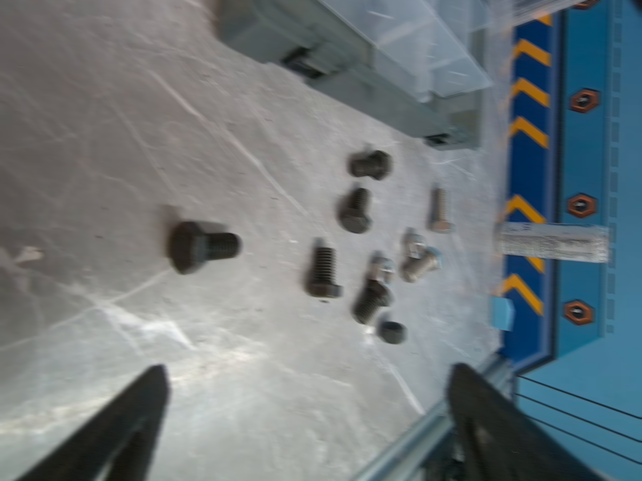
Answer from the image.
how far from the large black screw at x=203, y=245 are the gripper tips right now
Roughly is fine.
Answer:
Around 0.08 m to the large black screw at x=203, y=245.
